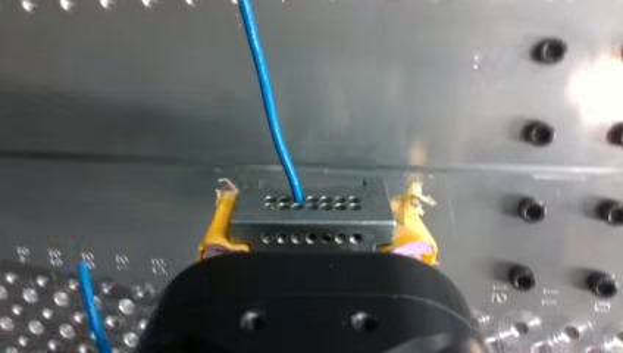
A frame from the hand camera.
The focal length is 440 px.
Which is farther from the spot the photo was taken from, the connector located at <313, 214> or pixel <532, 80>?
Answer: Pixel <532, 80>
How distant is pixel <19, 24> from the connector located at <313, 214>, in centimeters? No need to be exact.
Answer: 18 centimeters
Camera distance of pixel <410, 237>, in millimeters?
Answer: 117 millimeters
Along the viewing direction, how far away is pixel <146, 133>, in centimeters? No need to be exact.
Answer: 20 centimeters
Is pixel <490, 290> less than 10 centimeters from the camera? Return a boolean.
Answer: False
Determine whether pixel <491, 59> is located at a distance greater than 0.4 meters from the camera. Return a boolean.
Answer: False
